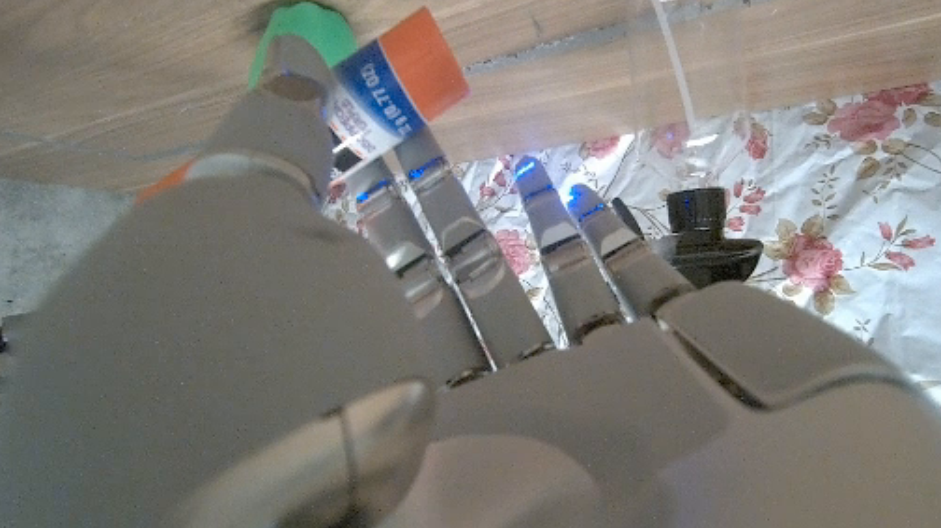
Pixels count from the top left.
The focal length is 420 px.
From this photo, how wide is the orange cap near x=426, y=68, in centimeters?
1.7

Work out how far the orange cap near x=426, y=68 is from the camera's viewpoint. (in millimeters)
123

